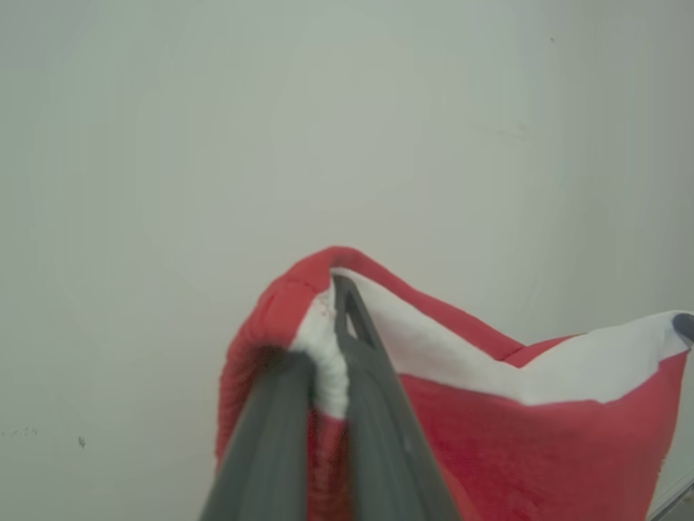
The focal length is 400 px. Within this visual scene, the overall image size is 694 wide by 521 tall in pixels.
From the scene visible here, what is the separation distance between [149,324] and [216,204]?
0.306ft

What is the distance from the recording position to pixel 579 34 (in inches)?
17.80

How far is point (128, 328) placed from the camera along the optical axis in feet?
0.820

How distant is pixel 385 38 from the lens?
1.045ft

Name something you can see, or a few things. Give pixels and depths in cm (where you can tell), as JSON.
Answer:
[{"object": "garment", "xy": [521, 432]}, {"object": "pale wall", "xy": [113, 129], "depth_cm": 22.6}]

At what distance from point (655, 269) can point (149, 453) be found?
2.326 feet

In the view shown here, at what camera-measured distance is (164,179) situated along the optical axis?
24.7 centimetres

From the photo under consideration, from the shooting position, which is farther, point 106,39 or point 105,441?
point 105,441

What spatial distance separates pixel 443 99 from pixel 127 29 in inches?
10.24

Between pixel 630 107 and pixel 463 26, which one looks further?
pixel 630 107

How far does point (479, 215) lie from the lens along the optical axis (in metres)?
0.410

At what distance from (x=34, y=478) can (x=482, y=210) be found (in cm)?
42.3

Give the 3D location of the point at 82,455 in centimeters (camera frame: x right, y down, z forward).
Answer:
(-17.4, 13.0, 24.5)

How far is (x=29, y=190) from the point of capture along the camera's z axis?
20.8cm

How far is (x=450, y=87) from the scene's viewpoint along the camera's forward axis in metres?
0.363

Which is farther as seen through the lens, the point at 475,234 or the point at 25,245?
the point at 475,234

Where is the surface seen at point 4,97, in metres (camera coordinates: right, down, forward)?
(-0.189, -0.090, 0.194)

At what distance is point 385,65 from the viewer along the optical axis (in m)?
0.323
